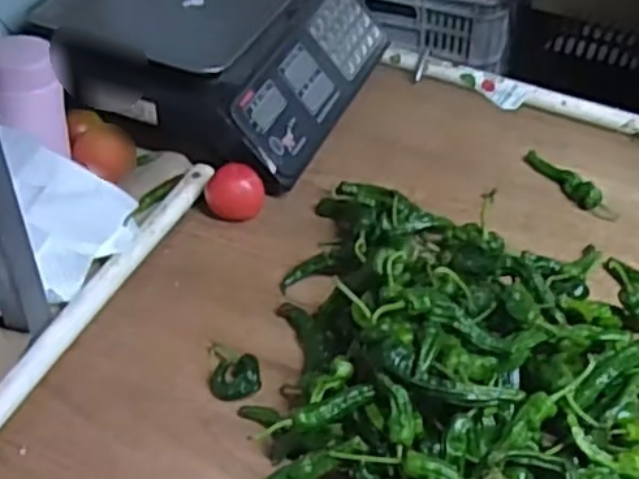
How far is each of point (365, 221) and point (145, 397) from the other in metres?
0.269

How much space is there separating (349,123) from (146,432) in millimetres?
485

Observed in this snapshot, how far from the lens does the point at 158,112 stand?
837 mm

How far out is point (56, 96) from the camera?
0.792m

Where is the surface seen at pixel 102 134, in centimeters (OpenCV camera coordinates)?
(-24.2, -11.4, 86.8)

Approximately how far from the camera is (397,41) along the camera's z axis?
145.6 cm

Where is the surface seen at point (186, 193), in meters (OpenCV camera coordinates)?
(-0.141, -0.046, 0.820)

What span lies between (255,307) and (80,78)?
331 mm

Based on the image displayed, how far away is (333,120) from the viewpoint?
922mm

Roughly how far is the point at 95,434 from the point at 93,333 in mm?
107

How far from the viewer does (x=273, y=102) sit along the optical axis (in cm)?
85.1

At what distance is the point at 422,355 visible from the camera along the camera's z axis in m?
0.572

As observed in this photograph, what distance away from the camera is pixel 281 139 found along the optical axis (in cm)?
84.1

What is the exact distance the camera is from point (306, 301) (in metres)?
0.736

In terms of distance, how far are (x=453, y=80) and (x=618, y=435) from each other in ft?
1.822

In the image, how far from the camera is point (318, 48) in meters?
0.937

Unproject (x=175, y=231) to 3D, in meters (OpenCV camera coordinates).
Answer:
(-0.150, -0.007, 0.799)

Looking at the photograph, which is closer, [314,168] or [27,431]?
[27,431]

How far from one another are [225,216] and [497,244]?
292mm
